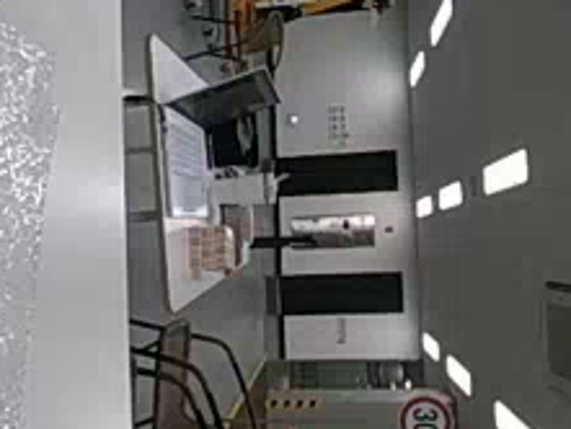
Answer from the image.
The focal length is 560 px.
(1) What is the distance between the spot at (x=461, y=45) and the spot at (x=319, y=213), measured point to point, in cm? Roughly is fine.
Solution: ~358 cm
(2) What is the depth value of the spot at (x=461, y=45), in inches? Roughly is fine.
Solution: Close to 264 in.
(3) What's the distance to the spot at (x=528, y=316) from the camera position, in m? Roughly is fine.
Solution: About 4.88 m from the camera.
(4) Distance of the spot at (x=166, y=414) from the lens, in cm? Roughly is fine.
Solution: Estimated at 201 cm.
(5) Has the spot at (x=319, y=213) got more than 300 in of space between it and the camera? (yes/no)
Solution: yes
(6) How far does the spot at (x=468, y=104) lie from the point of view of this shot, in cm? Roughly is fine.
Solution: 648 cm from the camera.
